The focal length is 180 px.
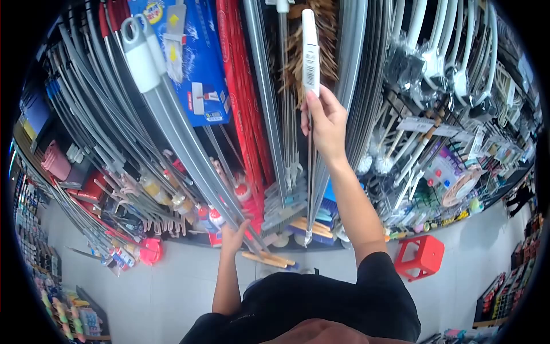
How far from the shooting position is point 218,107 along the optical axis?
42.3cm

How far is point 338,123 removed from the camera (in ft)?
0.857

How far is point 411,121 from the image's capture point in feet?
0.920

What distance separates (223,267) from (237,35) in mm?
648

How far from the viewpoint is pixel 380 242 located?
33.8cm

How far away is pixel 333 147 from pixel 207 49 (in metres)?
0.337

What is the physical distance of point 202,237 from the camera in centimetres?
141.8

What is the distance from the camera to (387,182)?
0.742m

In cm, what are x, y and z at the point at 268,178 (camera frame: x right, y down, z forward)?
(-6.4, 3.0, 102.4)

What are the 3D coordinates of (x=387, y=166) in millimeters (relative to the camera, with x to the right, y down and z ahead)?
(448, -26, 640)

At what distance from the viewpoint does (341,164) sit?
29.4 cm

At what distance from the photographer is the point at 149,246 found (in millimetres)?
1424

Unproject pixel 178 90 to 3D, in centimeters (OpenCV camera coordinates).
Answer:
(-25.5, -20.8, 35.7)

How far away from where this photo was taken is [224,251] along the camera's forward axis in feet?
1.440
